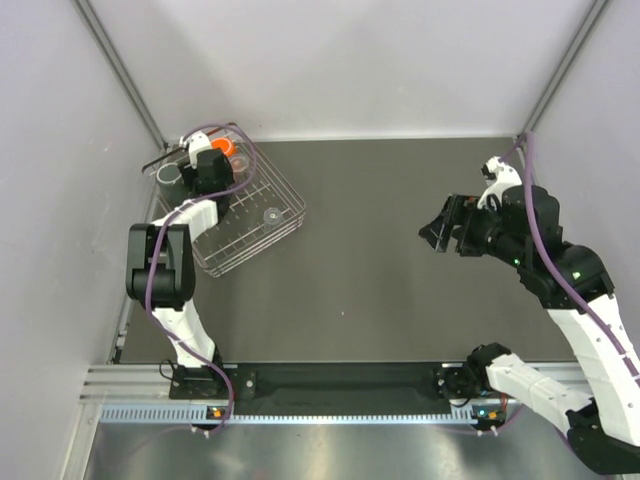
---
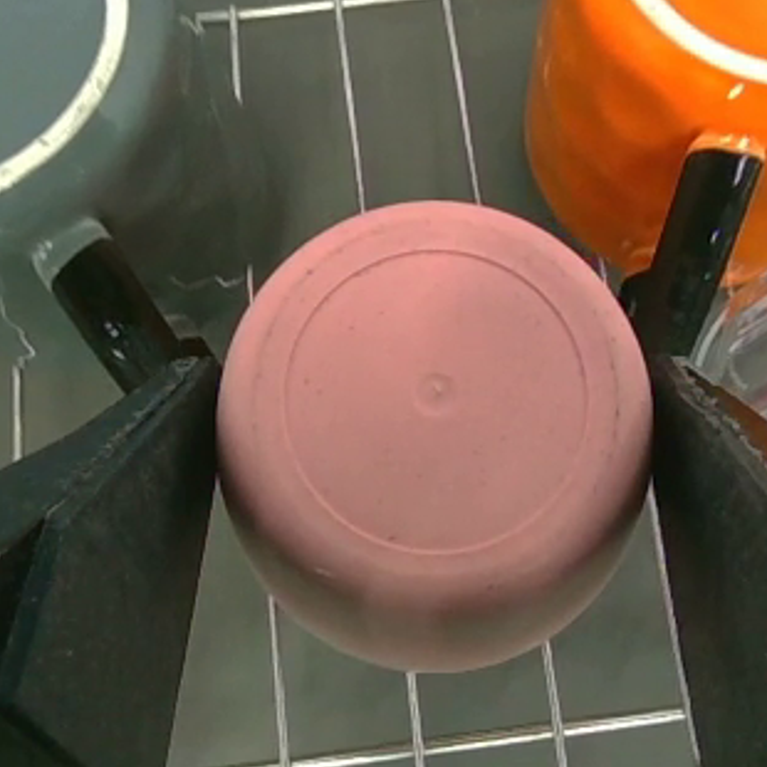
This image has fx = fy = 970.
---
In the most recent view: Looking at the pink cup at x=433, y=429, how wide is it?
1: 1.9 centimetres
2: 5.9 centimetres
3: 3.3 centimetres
2
